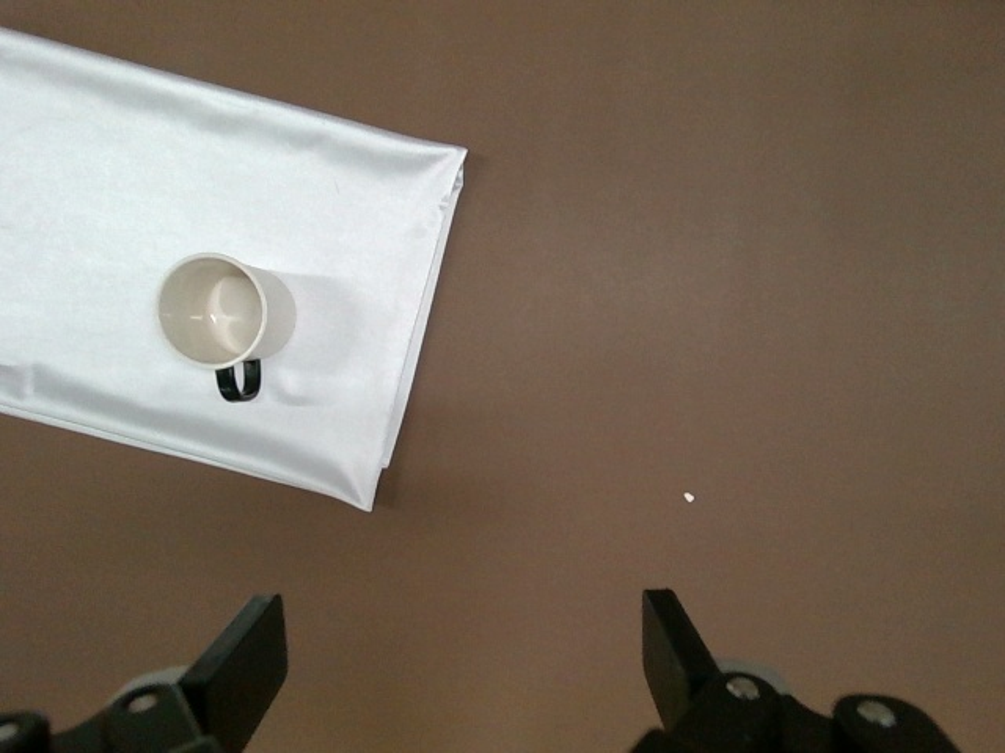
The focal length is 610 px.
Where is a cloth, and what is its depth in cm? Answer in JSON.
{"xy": [137, 168], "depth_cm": 56.6}
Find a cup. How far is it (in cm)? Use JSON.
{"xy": [225, 309], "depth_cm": 57.6}
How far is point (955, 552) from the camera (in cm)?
58.9
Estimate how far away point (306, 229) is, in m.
0.571
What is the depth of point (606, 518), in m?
0.590
